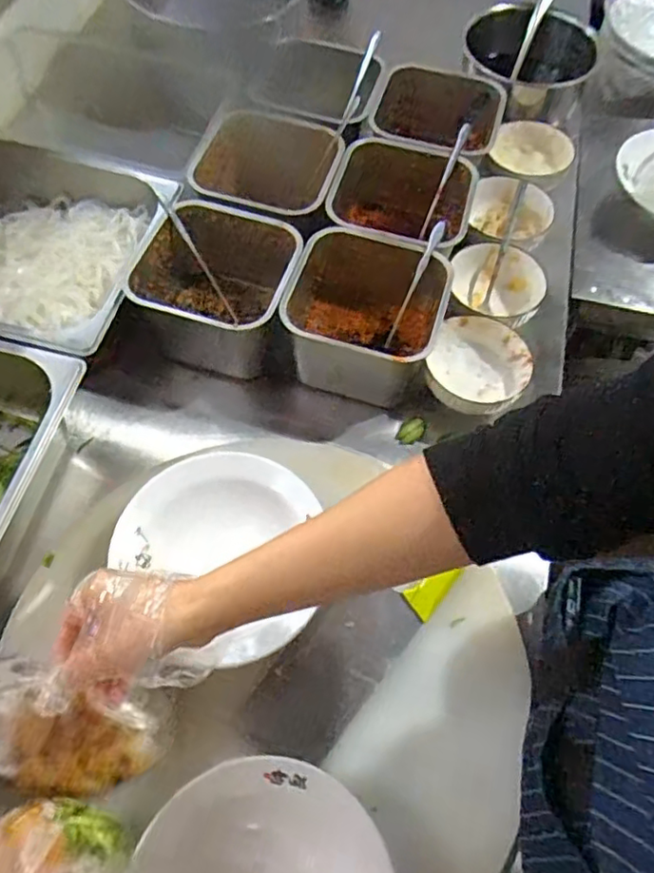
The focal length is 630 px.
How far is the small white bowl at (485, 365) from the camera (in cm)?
69.7
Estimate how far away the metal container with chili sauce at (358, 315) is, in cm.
69.5
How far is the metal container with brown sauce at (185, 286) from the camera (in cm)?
69.7
